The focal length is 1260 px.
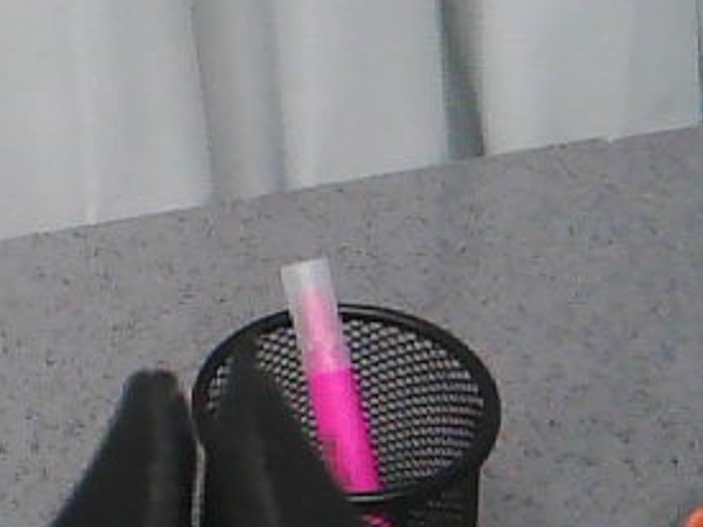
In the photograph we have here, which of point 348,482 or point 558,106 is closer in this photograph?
point 348,482

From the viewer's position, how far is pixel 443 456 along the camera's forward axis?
0.398 meters

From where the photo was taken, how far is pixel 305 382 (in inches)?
15.02

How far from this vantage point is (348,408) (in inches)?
14.45

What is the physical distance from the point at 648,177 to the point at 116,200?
0.278m

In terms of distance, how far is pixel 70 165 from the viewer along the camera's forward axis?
62.7 centimetres

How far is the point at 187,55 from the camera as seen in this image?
0.609 meters

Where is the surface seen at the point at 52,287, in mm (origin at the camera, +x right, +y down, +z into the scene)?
(-141, 12, 591)

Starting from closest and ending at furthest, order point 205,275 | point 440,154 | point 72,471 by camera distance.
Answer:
point 72,471 < point 205,275 < point 440,154

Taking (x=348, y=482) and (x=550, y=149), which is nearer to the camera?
(x=348, y=482)

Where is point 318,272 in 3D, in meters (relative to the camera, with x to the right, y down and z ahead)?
(-0.010, 0.003, 0.380)

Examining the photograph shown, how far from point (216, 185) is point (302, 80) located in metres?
0.077

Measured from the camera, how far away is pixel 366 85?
65.7 centimetres

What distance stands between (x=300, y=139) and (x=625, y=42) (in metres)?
0.182

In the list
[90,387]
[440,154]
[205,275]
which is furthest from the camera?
[440,154]

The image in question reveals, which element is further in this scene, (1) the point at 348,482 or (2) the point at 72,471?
(2) the point at 72,471

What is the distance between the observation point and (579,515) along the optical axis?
47.8cm

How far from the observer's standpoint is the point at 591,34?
0.682 meters

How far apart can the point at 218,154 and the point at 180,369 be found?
0.536 feet

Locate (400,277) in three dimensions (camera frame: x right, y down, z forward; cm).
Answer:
(2.2, 0.6, 60.2)

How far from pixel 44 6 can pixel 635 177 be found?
31.9 centimetres

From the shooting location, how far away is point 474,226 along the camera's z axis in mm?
641

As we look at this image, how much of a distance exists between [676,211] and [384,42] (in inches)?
6.53
